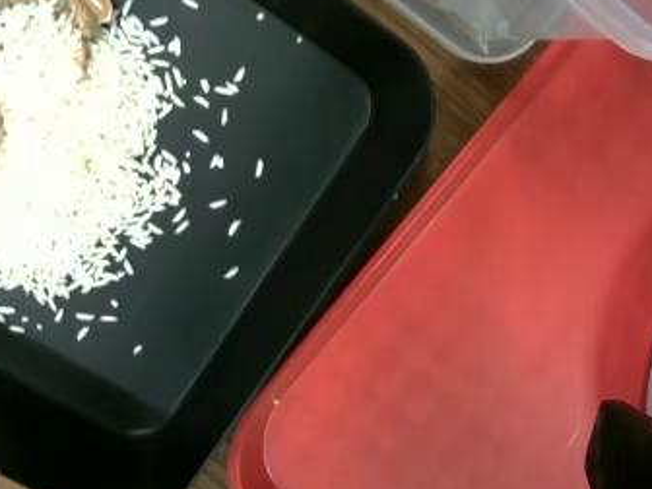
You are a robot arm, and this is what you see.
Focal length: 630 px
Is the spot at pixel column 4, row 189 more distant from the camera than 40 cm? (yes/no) no
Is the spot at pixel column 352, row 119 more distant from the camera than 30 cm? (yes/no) no
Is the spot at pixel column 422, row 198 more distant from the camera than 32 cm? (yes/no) no
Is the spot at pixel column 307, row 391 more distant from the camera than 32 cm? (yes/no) no
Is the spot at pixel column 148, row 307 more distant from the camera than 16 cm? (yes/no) yes
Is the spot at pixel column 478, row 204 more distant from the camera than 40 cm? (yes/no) no
